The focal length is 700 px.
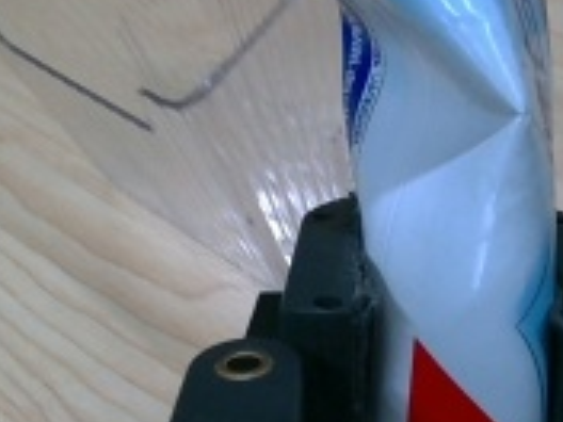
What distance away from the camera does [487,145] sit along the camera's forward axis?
73 millimetres

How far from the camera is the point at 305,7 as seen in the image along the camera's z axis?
169 mm

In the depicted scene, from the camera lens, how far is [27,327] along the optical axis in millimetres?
264

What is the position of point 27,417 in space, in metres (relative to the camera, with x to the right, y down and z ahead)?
(-0.084, 0.069, 0.245)

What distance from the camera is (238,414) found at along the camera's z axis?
0.066m

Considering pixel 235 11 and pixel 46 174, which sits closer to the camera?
pixel 235 11

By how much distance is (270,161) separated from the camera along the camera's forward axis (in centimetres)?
19.4

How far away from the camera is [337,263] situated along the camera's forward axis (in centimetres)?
8.6

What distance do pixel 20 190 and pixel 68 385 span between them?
93 mm

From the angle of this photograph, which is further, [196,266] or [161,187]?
[196,266]

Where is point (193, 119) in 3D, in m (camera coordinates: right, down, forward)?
(-0.019, -0.021, 0.163)

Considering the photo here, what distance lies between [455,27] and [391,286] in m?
0.029

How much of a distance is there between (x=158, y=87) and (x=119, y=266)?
0.076 meters

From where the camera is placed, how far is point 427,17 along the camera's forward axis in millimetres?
73

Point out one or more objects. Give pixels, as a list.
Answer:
- tube (455,91)

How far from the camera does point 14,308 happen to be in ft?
0.886

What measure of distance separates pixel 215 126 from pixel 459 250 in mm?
103

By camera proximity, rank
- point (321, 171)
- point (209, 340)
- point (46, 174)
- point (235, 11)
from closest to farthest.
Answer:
point (321, 171)
point (209, 340)
point (235, 11)
point (46, 174)
